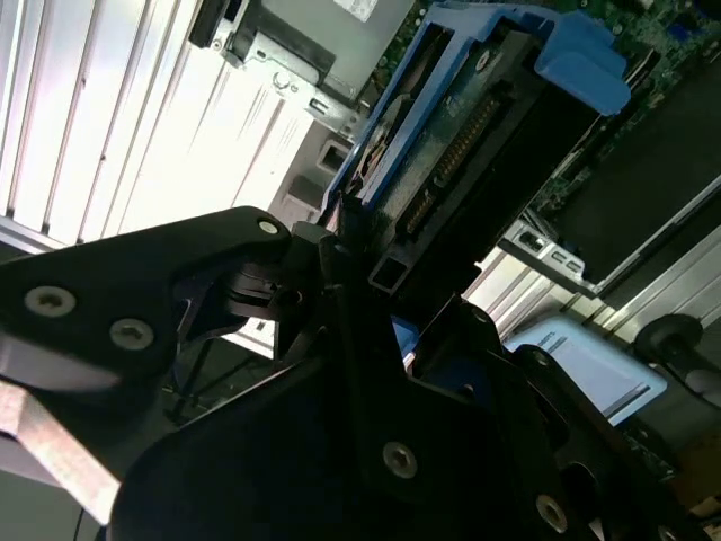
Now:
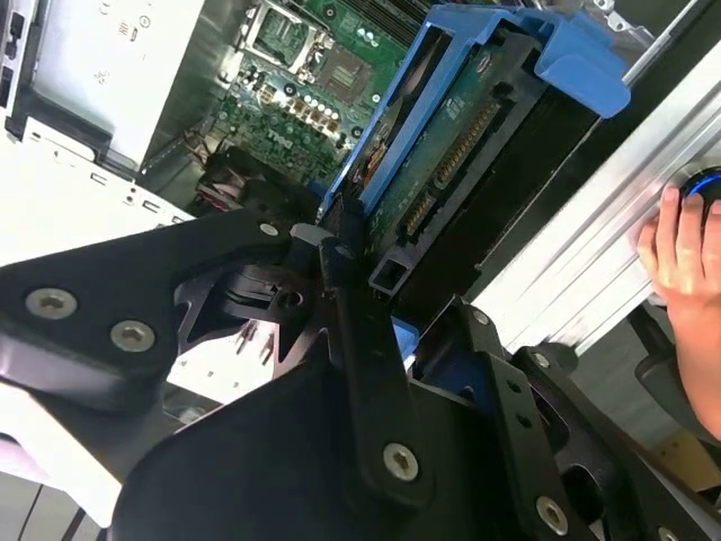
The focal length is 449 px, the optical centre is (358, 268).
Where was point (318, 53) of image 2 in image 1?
out of view
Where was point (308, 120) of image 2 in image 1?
hidden
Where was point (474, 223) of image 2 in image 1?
moved
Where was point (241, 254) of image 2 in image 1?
on the gripper
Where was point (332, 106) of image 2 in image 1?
hidden
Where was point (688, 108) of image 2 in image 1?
out of view
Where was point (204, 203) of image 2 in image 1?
hidden
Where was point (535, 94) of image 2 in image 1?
moved
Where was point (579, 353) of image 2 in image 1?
[704, 325]
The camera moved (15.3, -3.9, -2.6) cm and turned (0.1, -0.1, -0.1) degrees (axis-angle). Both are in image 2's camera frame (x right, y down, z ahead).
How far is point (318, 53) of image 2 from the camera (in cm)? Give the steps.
Same point in image 1: out of view, so can't triangulate
Depth by eye: about 39.7 cm
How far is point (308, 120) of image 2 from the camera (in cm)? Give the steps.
Same point in image 1: hidden, so can't triangulate
Depth by eye: about 42.9 cm
